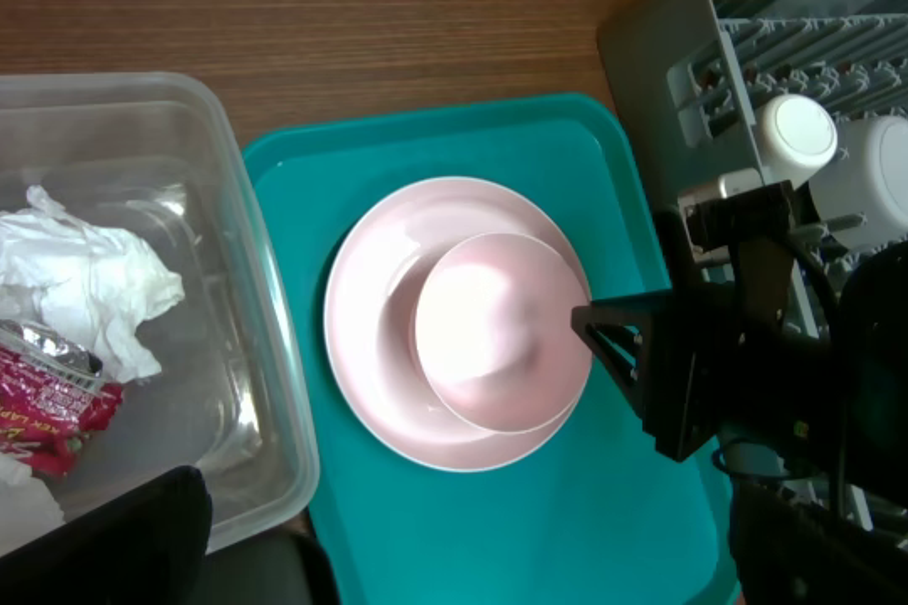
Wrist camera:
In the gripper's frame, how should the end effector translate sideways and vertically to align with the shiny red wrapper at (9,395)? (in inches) In gripper coordinates, pointing the fingers straight at the shiny red wrapper at (9,395) calls for a shift of 7.7 in to the left and 2.5 in down.
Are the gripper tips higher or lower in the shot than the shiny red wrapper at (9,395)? In the shot, the gripper tips appear lower than the shiny red wrapper at (9,395).
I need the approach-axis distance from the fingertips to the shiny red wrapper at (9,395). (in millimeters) I'd say 116 mm.
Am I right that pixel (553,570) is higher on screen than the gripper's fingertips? No.
